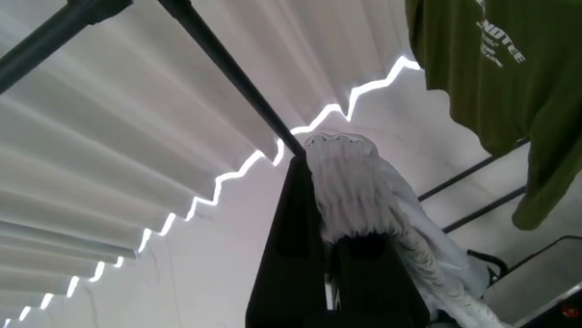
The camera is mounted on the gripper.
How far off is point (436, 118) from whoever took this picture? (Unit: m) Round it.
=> 1.27 metres
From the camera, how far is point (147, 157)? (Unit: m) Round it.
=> 1.27 metres
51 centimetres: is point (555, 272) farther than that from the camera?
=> yes
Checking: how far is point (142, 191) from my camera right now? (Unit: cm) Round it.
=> 140 centimetres
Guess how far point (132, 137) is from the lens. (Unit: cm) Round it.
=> 118 centimetres
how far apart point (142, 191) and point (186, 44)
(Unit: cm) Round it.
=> 73 centimetres
